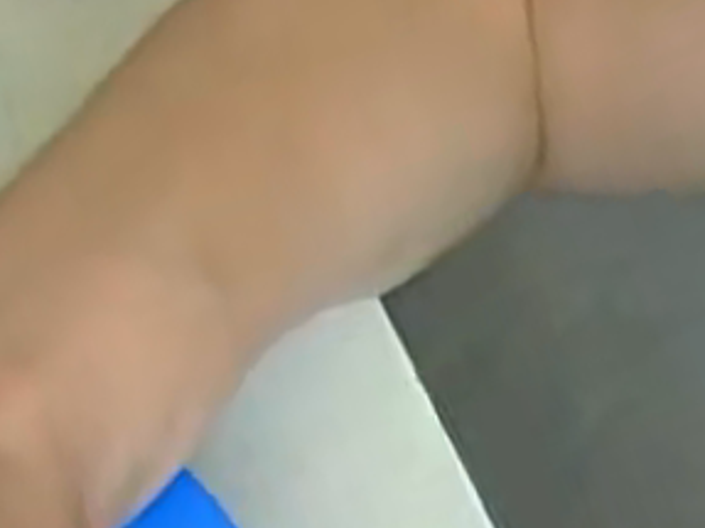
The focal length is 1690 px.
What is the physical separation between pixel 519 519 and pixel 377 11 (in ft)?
3.011

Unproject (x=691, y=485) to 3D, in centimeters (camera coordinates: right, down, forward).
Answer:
(24.9, 16.2, 125.3)

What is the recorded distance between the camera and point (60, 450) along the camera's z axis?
230 mm

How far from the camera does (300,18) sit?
327mm

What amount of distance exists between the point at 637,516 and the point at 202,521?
1.005m

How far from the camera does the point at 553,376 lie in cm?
121.1

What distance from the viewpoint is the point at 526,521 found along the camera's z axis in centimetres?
121.1

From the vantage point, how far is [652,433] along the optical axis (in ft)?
4.069

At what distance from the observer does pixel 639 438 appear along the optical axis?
4.059 feet

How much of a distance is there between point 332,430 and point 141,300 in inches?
3.16

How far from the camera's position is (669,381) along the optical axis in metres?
1.244

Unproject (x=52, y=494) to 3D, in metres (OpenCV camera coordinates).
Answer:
(-0.039, 0.030, 0.223)

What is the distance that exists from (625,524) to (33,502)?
1.050 meters

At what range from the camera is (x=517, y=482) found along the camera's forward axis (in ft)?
3.973

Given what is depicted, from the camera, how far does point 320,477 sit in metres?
0.318

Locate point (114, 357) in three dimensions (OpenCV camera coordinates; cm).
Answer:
(-3.5, 1.3, 24.6)
